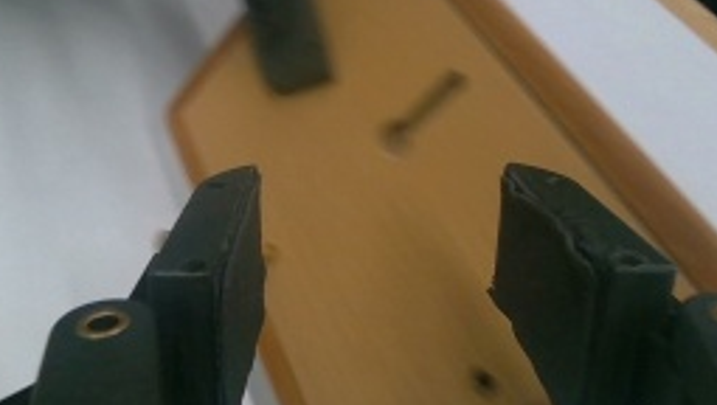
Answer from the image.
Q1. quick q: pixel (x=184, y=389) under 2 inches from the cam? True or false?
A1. False.

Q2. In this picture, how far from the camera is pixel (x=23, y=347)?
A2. ~7.1 inches.

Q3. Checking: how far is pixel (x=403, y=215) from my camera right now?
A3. ~6.8 inches.

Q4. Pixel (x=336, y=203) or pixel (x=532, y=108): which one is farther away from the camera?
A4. Pixel (x=336, y=203).

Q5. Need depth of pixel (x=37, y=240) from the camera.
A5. ~7.9 inches.

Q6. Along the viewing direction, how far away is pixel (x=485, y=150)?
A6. ~6.4 inches.

